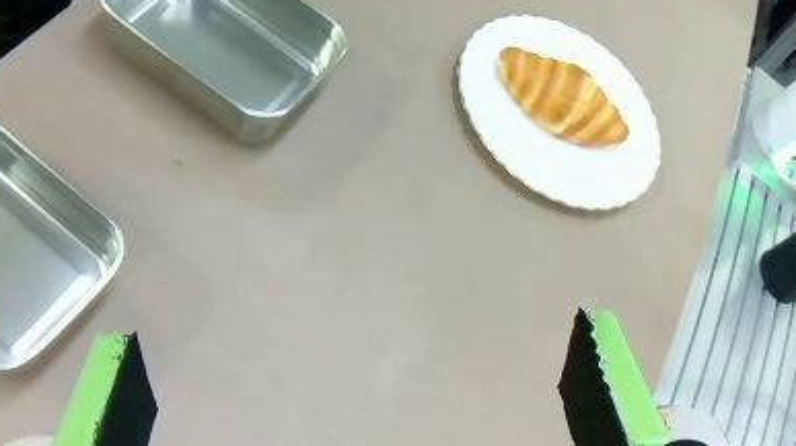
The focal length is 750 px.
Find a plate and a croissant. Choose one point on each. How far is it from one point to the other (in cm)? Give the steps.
Plate: pixel (576, 175), depth ≈ 65.7 cm
Croissant: pixel (558, 93), depth ≈ 68.2 cm
Offset across the image ≈ 7.8 cm
Depth offset = 68.2 - 65.7 = 2.5 cm
Straight-line distance = √(offset across the image² + depth offset²) = √(7.8² + 2.5²) = 8.2 cm
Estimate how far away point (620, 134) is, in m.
0.687
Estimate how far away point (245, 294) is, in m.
0.526
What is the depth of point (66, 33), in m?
0.601
